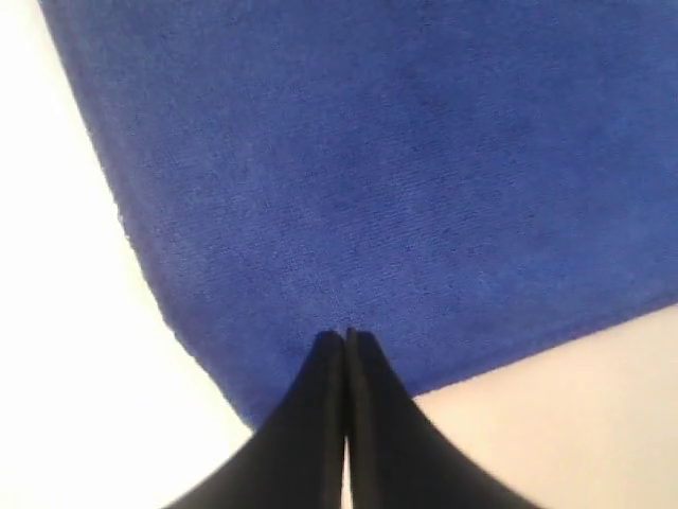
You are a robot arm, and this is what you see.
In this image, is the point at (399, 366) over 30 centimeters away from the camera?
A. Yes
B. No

B.

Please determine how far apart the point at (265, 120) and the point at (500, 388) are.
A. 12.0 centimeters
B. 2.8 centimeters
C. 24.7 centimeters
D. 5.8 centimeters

A.

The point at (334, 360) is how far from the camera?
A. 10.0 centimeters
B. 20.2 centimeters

A.

